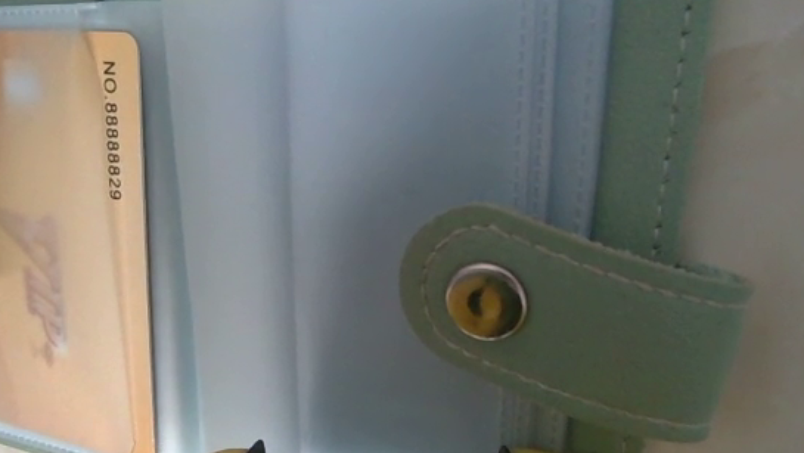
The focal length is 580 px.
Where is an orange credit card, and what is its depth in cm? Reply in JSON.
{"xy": [39, 269], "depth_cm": 12.3}
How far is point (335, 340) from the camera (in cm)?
9.8
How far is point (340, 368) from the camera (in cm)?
9.9
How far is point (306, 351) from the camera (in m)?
0.101
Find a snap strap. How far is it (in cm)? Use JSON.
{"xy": [568, 313], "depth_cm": 7.7}
